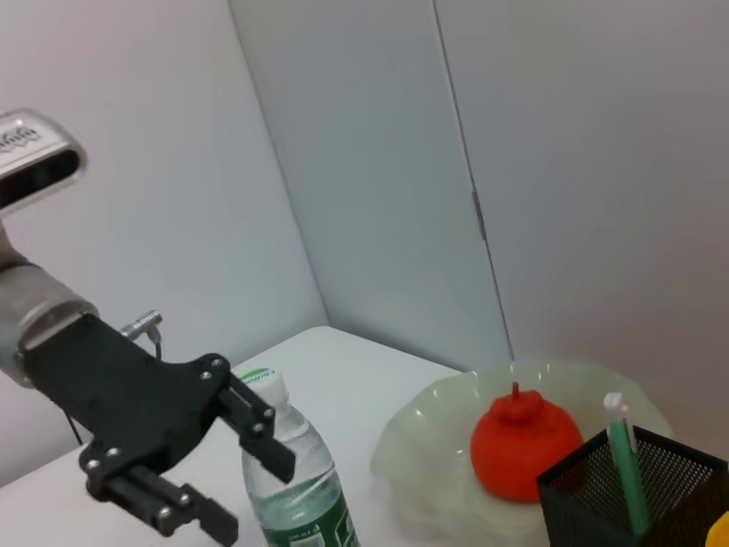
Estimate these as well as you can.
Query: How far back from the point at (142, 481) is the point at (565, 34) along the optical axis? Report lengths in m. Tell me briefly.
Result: How much farther the point at (565, 34) is than the point at (142, 481) from the camera: 0.136m.
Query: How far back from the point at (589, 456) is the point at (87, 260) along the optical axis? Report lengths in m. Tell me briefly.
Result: How much farther the point at (87, 260) is than the point at (589, 456) from the camera: 0.415m.
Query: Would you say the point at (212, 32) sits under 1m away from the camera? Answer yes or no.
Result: Yes
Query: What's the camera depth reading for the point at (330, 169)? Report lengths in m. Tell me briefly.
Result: The camera sees the point at (330, 169) at a depth of 0.815m.
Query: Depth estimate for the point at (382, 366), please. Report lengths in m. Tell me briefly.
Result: The depth of the point at (382, 366) is 0.810m.
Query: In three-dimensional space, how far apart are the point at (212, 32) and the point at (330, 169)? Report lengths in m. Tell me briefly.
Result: Straight-line distance, the point at (212, 32) to the point at (330, 169): 0.235m.
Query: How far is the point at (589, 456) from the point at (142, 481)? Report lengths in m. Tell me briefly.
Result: The real-world distance between the point at (589, 456) and the point at (142, 481) is approximately 0.247m.
